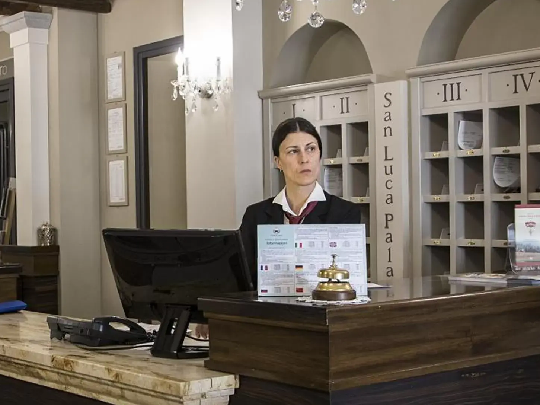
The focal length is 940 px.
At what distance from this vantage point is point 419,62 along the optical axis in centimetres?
555

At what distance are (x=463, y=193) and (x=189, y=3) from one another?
2.49m

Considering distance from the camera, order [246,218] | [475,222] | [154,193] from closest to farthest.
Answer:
[246,218]
[475,222]
[154,193]

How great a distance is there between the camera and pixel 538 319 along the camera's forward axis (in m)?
3.24

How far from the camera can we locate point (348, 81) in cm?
588

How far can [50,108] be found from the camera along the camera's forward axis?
806 centimetres

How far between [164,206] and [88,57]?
1606mm

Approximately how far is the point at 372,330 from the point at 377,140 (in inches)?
126

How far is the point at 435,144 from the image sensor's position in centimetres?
563

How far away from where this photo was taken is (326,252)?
2.80m

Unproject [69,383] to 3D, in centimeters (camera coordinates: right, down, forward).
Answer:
(-67, 61, 309)

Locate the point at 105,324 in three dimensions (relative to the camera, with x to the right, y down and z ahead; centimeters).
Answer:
(-58, 43, 326)

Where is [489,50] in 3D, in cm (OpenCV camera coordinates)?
(126, -87, 561)

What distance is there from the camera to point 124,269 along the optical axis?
10.5 ft

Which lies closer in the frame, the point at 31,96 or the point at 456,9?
the point at 456,9

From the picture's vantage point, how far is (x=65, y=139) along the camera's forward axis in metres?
7.98

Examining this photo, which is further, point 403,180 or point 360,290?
point 403,180

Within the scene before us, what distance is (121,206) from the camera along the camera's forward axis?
7874 millimetres

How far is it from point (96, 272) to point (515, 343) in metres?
5.38

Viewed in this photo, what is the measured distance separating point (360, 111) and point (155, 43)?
87.6 inches

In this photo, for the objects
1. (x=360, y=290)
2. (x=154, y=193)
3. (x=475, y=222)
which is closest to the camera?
(x=360, y=290)

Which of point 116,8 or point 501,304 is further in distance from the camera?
point 116,8

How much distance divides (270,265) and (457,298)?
563mm
